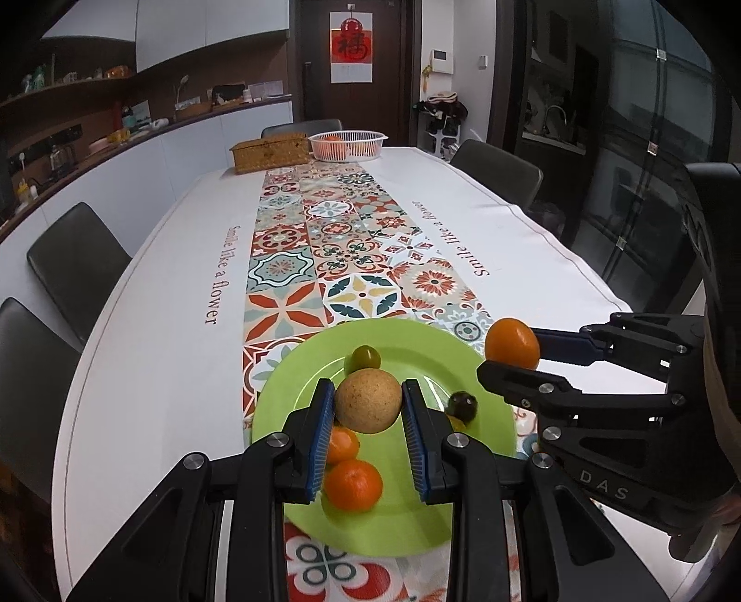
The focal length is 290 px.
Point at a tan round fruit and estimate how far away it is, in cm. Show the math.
Pixel: (367, 400)
Edge pixels: (335, 401), (401, 401)
Apparent size = 401 - 335 = 66 px
True size ~ 2.6 cm
Depth = focal length * true size / apparent size = 290 * 2.6 / 66 = 11.4 cm
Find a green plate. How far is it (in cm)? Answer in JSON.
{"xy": [393, 510], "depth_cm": 17.3}
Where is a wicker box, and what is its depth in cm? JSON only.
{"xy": [270, 152], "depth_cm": 77.6}
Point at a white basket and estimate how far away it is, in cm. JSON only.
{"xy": [347, 144], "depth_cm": 77.0}
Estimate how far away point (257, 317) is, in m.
0.33
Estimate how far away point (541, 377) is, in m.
0.11
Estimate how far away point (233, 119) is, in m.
1.32
